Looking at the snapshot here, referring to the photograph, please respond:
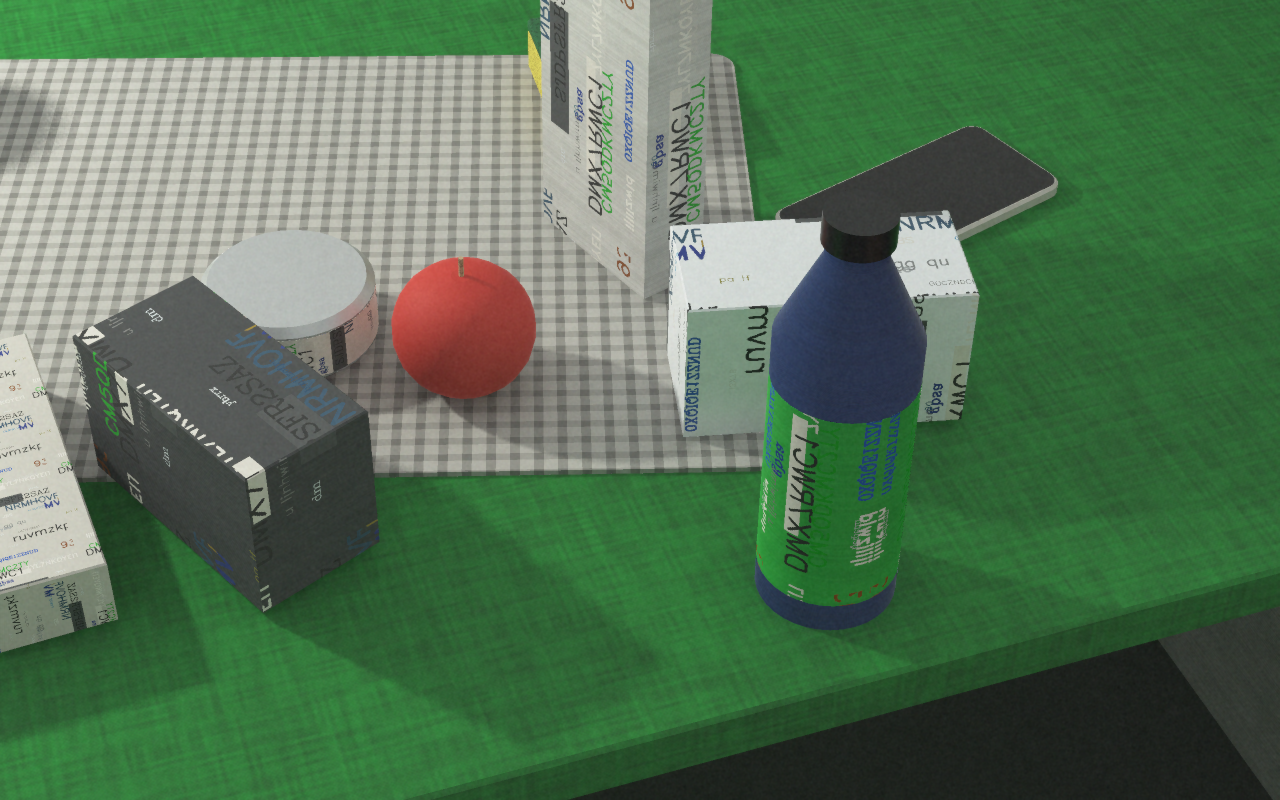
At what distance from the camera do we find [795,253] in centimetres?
102.1

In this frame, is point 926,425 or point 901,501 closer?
point 901,501

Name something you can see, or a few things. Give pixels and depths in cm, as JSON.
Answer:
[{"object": "box", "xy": [229, 440], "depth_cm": 91.5}]

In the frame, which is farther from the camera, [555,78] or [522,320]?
[555,78]

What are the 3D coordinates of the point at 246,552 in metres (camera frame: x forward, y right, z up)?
(0.931, -0.166, -0.064)

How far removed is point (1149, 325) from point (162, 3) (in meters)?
0.621

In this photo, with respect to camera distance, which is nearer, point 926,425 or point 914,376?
point 914,376

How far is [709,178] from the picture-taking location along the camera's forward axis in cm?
119.7

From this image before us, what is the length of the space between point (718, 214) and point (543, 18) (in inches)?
6.04

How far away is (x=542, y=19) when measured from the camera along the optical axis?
1.086m

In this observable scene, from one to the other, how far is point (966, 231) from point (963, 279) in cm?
15.6

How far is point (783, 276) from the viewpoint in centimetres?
100.7

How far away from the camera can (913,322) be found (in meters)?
0.868

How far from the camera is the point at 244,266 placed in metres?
1.075

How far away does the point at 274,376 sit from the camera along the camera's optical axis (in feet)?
3.104

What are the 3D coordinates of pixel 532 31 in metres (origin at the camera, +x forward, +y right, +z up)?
(1.248, -0.061, 0.209)

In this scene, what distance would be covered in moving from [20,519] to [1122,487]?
494 mm

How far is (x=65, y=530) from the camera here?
0.936 m
